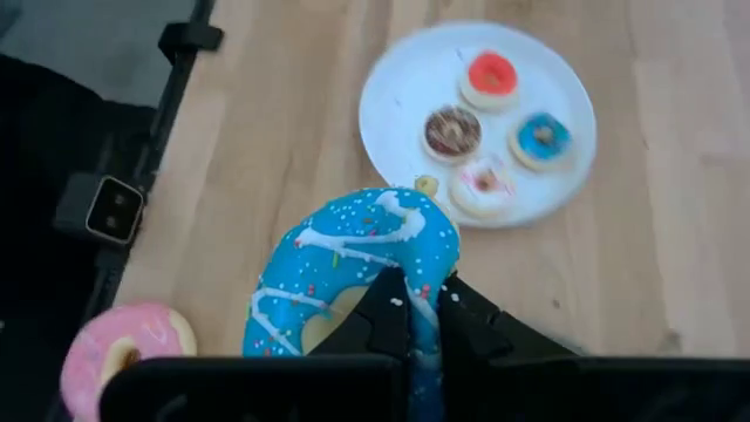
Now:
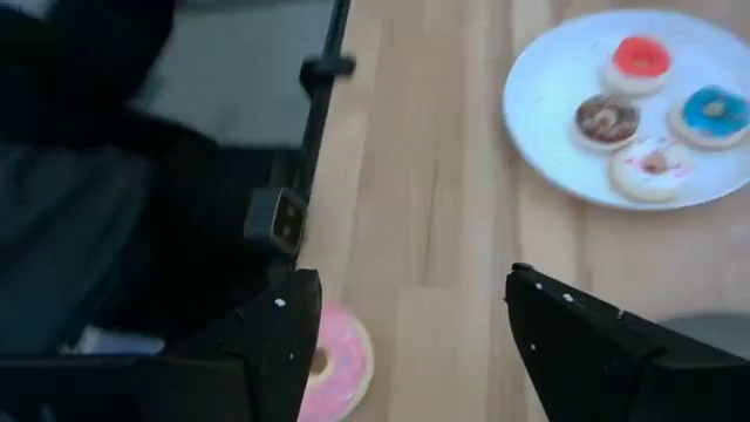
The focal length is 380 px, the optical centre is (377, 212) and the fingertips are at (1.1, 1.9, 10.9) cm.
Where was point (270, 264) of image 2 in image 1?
[99, 252]
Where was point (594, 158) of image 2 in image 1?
[439, 170]
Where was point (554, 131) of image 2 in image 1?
[408, 137]
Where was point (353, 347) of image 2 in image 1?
[169, 342]
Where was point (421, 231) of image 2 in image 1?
[264, 229]
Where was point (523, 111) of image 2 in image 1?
[378, 113]
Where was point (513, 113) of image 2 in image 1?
[367, 114]
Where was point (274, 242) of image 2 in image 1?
[93, 233]
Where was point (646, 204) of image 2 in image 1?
[474, 220]
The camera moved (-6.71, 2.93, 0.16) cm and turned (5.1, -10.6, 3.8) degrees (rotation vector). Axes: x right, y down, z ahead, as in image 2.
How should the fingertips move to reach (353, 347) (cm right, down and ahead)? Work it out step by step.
In image 1: (169, 342)
Lens distortion: small
With the camera's turn undone = (169, 342) rotated by (-5.1, 10.6, -3.8) degrees = (257, 380)
Shift in x = 257 − 353 = -96 px
Pixels from centre = 257 − 377 = -120 px
Depth = (focal length × move right − pixels from centre × move ahead) / shift = (380 × (-6.71) − (-120) × 0.16) / (-96) = (-2549.8 − (-19.2)) / (-96) = -2530.6 / (-96) = 26.4 cm
Right of the camera = (x − centre x) × depth / focal length = (353 − 377) × 26.4 / 380 = -1.7 cm
Down from the camera = (y − centre y) × depth / focal length = (347 − 212) × 26.4 / 380 = 9.4 cm
Offset = (right, down, depth) − fingertips = (-1.7, 9.4, 26.4) − (1.1, 1.9, 10.9) = (-2.8, 7.5, 15.5) cm
Between the fingers? no
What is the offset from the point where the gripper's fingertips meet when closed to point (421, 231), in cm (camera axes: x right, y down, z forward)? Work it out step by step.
In image 1: (264, 229)
Lens distortion: small
With the camera's turn undone = (264, 229) rotated by (-5.1, 10.6, -3.8) degrees = (339, 267)
Shift in x = 339 − 421 = -82 px
Pixels from centre = 339 − 377 = -38 px
Depth = (focal length × move right − pixels from centre × move ahead) / shift = (380 × (-6.71) − (-38) × 0.16) / (-82) = (-2549.8 − (-6.08)) / (-82) = -2543.72 / (-82) = 31.0 cm
Right of the camera = (x − centre x) × depth / focal length = (421 − 377) × 31.0 / 380 = 3.6 cm
Down from the camera = (y − centre y) × depth / focal length = (231 − 212) × 31.0 / 380 = 1.6 cm
Offset = (right, down, depth) − fingertips = (3.6, 1.6, 31.0) − (1.1, 1.9, 10.9) = (2.5, -0.3, 20.1) cm
Between the fingers? no
